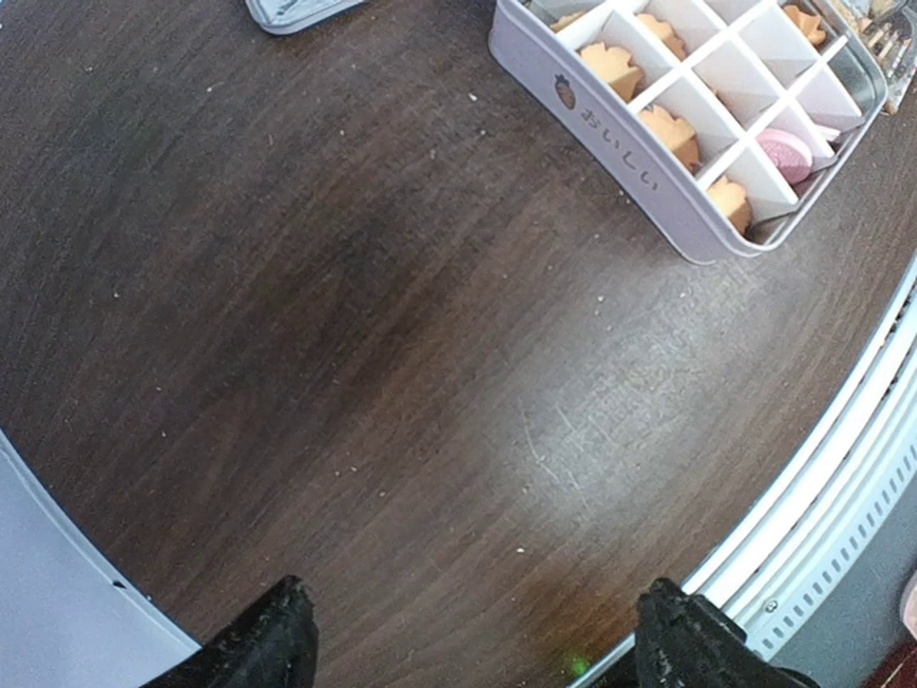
Is the pink cookie at (788,151) most distant from the left or right edge of the photo?
left
If the pink cookie at (788,151) slid steadily leftward across the picture while the golden cookie at (609,63) stayed put, would their side-to-side gap shrink at first?
yes
Suppose a sheet of paper hides the photo's left half. Would most of the golden cookie at (609,63) be hidden?
no
